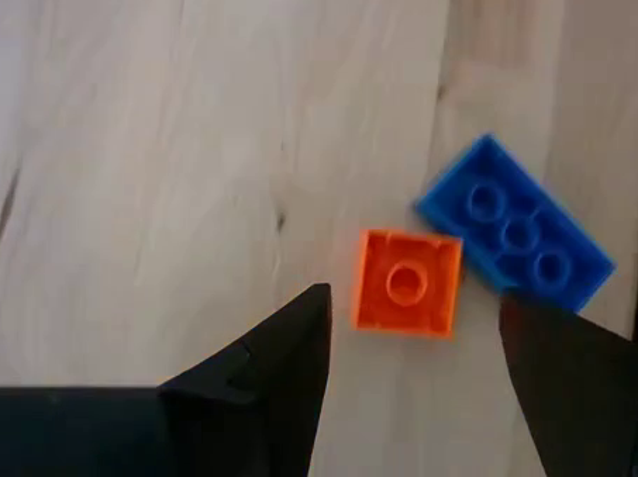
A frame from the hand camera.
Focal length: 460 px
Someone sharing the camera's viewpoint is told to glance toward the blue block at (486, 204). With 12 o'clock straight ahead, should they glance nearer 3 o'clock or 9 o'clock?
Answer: 3 o'clock
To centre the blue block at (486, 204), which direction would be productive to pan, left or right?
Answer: right
